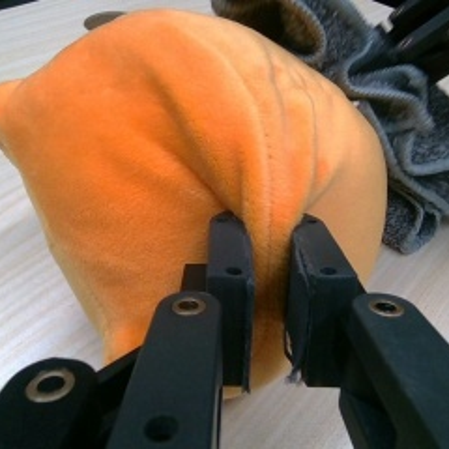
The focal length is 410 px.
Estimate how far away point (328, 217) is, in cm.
12.3
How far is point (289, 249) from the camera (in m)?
0.096
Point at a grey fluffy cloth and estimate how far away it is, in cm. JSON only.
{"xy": [448, 163], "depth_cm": 18.3}
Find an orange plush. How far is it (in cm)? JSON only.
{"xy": [174, 126], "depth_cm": 9.8}
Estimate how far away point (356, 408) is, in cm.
7.2
